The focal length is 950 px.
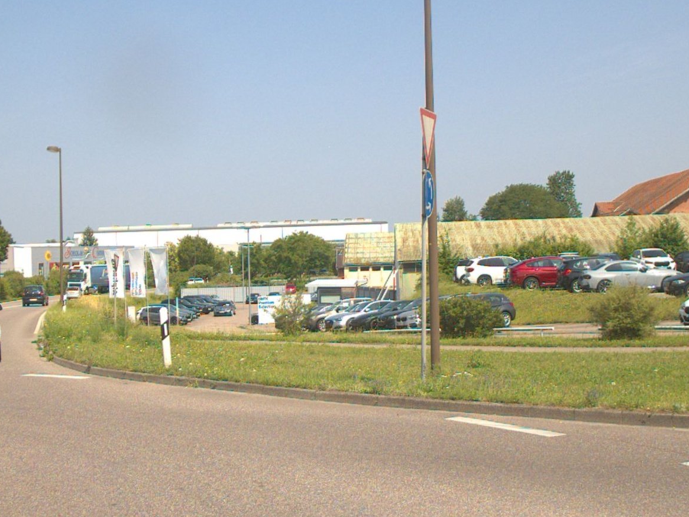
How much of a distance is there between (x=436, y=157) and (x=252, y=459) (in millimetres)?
7877

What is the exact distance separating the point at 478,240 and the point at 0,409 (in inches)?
2711

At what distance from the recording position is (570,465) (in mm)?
7828

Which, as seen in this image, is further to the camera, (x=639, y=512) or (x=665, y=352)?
(x=665, y=352)

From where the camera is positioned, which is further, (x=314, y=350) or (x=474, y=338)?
(x=474, y=338)

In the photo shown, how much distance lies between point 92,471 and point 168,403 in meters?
4.42

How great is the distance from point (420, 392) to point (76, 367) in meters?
8.46

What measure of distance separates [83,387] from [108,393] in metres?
1.21

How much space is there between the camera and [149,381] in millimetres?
15065

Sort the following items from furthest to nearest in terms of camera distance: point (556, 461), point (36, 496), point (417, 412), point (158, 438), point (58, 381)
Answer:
point (58, 381)
point (417, 412)
point (158, 438)
point (556, 461)
point (36, 496)

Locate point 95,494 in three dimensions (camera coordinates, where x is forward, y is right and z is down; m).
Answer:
(7.04, -1.86, 1.68)

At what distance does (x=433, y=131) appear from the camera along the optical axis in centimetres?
1507

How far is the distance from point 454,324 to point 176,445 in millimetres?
18986

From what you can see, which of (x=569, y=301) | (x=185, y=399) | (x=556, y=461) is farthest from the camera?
(x=569, y=301)

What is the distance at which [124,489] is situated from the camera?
7.12 meters

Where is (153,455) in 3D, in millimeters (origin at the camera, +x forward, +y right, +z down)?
(8580, -1734, 1704)

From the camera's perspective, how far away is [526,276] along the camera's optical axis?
4769 centimetres

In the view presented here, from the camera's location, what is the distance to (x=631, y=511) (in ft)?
20.7

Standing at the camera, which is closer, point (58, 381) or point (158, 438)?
point (158, 438)

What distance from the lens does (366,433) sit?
9.55 m

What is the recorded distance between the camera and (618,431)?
9.53m

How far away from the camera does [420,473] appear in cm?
757

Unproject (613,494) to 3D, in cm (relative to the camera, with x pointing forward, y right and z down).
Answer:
(680, 189, 159)
